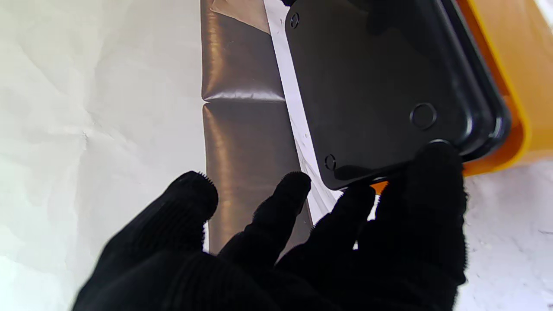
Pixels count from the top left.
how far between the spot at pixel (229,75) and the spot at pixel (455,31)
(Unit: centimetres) 48.5 centimeters.
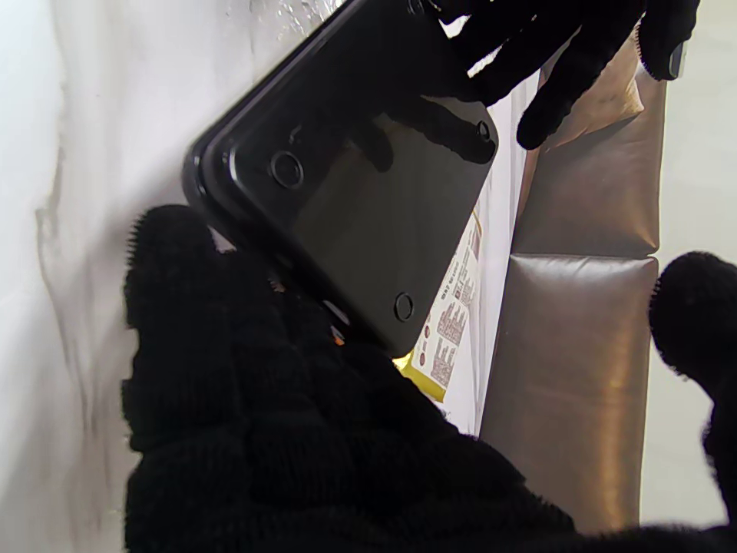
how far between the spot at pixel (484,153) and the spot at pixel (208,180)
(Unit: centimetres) 15.0 centimeters.
